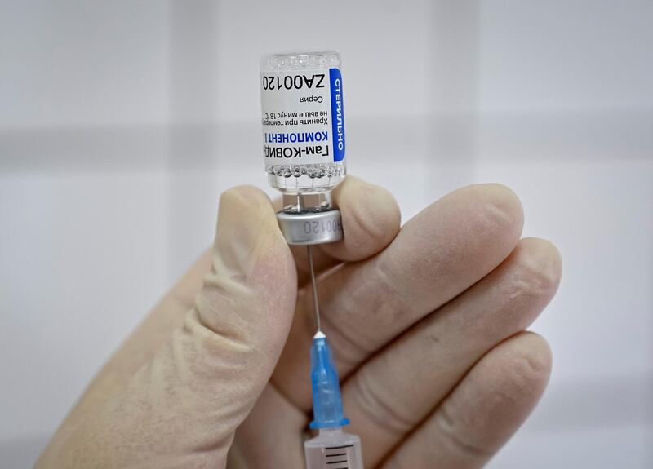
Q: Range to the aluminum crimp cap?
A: about 21cm
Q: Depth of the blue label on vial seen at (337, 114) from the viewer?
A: about 21cm
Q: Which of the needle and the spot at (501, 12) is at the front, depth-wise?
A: the needle
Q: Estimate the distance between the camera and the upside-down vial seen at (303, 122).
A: about 21cm
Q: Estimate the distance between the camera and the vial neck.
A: about 23cm
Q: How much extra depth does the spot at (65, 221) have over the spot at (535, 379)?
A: about 8cm
